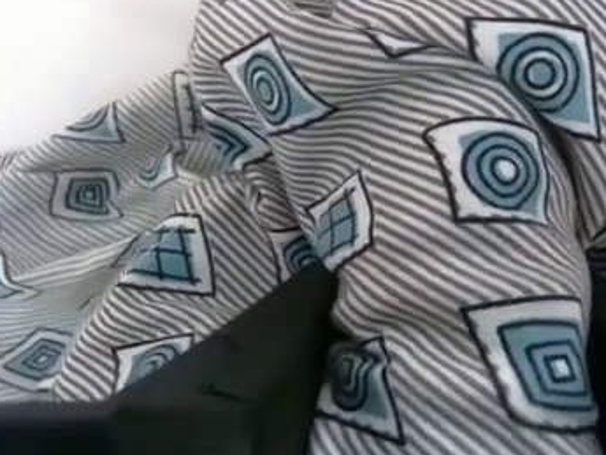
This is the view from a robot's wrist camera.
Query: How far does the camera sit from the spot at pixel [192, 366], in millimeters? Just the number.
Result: 68
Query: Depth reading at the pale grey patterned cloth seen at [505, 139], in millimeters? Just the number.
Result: 75
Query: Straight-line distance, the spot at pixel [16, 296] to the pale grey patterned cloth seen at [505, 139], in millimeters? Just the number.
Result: 132
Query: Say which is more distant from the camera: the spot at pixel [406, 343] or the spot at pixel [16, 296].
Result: spot at pixel [16, 296]
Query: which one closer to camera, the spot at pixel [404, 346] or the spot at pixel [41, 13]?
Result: spot at pixel [404, 346]
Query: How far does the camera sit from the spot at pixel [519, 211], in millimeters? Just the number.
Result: 72
